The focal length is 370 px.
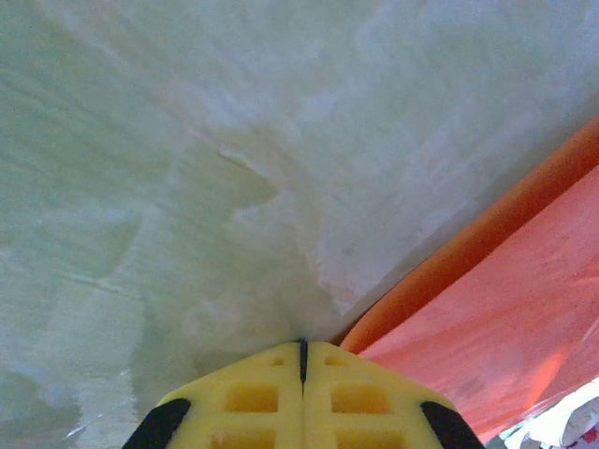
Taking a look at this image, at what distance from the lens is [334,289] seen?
3.19 inches

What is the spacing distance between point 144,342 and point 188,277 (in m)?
0.019

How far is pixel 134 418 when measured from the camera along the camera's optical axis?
0.288 feet

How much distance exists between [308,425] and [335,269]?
3.0cm

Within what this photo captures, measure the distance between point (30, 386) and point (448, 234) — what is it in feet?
0.291

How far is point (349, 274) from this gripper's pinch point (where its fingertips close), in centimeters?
2.7

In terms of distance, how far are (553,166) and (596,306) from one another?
0.133 m

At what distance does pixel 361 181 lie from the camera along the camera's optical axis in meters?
0.062

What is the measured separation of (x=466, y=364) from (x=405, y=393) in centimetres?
10.2

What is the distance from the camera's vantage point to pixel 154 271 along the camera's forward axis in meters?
0.059

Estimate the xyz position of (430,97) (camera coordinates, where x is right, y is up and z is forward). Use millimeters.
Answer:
(20, 19, 55)

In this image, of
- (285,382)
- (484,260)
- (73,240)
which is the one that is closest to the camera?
(73,240)

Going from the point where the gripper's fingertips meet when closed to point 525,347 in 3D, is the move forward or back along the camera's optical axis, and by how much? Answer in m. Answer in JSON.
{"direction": "forward", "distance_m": 0.075}

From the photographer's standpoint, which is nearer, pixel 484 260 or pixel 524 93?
pixel 524 93

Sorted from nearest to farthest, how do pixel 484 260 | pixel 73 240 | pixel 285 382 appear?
pixel 73 240 → pixel 285 382 → pixel 484 260

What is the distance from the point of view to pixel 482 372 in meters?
0.169

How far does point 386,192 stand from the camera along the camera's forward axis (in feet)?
0.216

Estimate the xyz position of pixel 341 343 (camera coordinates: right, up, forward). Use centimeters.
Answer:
(1.1, -3.2, 9.9)

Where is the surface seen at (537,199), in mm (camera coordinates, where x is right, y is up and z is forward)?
(56, 6, 86)

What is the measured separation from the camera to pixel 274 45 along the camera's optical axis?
0.042m

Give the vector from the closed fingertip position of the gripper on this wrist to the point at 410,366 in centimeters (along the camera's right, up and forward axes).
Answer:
(3.7, -1.9, 3.2)

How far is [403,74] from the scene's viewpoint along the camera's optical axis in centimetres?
5.1

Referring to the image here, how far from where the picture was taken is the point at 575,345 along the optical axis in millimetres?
207

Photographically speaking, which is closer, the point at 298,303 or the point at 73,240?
the point at 73,240

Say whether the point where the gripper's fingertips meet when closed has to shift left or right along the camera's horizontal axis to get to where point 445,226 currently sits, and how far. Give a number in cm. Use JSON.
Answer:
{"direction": "right", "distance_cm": 3.1}

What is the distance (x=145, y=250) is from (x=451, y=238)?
0.212 ft
